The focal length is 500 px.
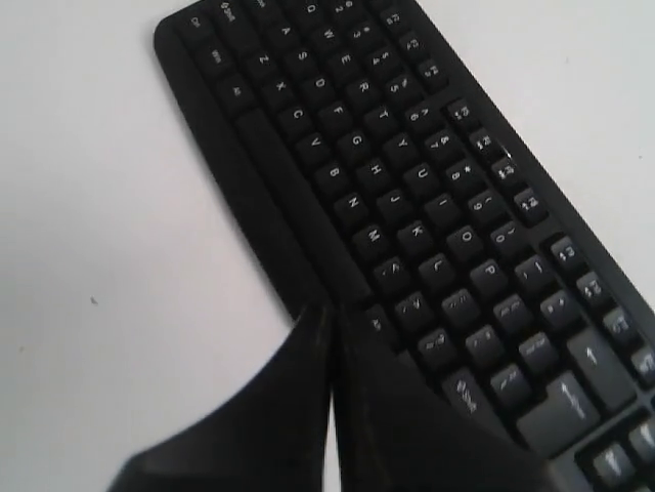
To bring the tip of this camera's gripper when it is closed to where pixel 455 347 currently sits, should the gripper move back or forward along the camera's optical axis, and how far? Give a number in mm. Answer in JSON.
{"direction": "forward", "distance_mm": 112}

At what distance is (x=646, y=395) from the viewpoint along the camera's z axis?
0.731 ft

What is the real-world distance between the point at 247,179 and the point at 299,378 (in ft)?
0.61

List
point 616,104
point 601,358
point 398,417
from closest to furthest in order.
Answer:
point 398,417, point 601,358, point 616,104

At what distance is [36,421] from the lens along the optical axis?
23.9cm

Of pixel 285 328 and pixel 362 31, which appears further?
pixel 362 31

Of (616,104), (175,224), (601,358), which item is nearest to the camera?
(601,358)

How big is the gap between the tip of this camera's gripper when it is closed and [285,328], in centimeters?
13.6

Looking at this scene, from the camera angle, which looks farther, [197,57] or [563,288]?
[197,57]

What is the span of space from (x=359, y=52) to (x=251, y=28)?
2.42 inches

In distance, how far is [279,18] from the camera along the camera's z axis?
0.28 m

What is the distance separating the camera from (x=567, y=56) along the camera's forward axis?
301 millimetres

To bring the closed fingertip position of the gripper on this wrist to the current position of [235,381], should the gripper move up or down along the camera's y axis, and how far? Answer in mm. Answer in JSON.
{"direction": "down", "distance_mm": 42}

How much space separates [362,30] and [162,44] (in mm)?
112

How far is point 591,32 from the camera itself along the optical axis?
0.31 m

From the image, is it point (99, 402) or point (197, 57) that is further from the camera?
point (197, 57)

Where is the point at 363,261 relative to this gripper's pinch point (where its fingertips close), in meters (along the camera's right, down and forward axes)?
(0.016, -0.017, 0.120)

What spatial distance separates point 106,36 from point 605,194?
0.30 meters

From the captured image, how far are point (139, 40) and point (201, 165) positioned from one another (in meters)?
0.09

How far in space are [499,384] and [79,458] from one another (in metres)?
0.19

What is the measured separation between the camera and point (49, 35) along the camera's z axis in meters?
0.30

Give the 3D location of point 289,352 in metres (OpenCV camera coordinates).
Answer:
(-0.007, 0.023, 0.090)

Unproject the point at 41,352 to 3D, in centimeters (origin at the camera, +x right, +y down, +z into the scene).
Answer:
(-13.9, 6.1, 24.7)

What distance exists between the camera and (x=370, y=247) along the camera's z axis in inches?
9.48

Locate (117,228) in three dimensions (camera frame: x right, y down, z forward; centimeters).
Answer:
(-11.0, 0.1, 26.6)

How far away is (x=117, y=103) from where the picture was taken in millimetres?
286

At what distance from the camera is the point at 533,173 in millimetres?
253
